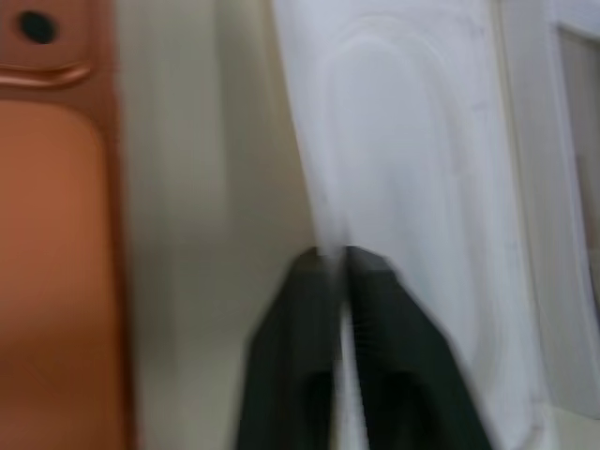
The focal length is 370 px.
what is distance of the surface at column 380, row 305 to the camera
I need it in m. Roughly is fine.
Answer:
0.07 m
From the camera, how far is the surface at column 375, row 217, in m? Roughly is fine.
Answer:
0.11 m
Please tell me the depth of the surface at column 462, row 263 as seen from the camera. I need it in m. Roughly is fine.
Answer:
0.13 m
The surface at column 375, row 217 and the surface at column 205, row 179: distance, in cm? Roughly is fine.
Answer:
5 cm
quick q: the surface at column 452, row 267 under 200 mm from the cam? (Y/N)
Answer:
Y
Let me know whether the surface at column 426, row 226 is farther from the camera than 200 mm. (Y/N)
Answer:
N
